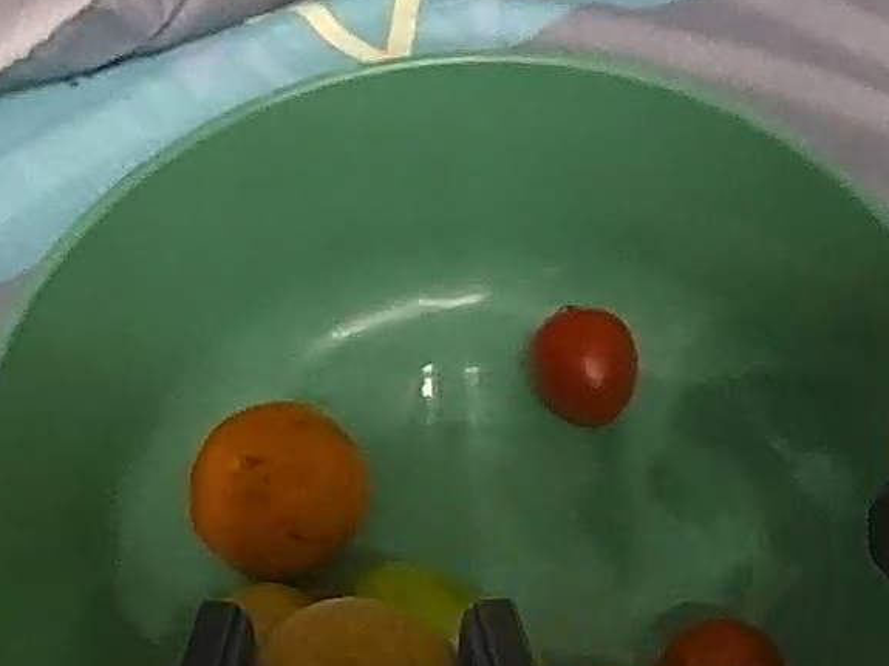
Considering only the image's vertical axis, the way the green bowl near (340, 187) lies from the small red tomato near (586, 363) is up.
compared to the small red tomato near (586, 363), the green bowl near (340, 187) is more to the left in this shot.
